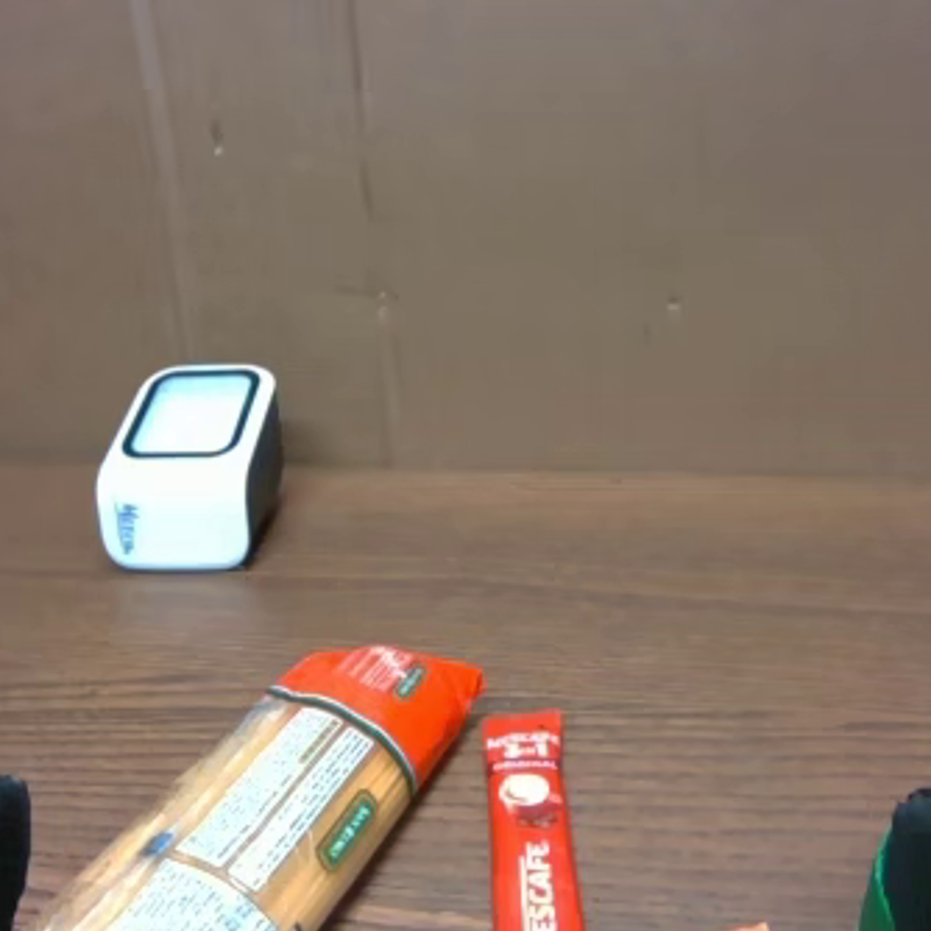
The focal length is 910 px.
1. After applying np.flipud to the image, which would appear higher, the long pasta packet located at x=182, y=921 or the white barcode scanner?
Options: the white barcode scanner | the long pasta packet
the long pasta packet
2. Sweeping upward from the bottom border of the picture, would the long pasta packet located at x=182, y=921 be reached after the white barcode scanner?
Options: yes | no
no
